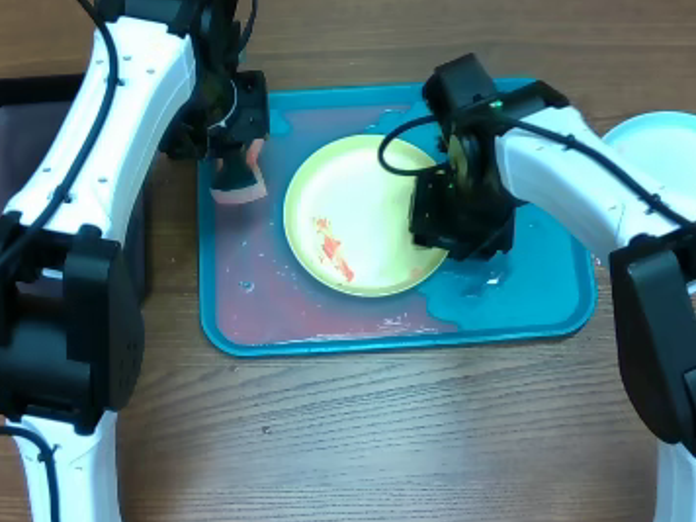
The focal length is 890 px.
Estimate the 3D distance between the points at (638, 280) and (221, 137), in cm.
40.7
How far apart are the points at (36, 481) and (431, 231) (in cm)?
41.6
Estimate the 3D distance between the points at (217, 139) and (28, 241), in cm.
29.3
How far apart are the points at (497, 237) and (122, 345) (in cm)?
43.0
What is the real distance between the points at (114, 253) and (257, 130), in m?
0.312
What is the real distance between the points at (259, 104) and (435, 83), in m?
0.157
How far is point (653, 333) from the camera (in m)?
0.502
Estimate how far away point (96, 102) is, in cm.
55.8
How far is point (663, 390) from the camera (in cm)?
51.6
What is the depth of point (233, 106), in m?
0.767
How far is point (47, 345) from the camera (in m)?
0.527
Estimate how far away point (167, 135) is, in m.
0.791
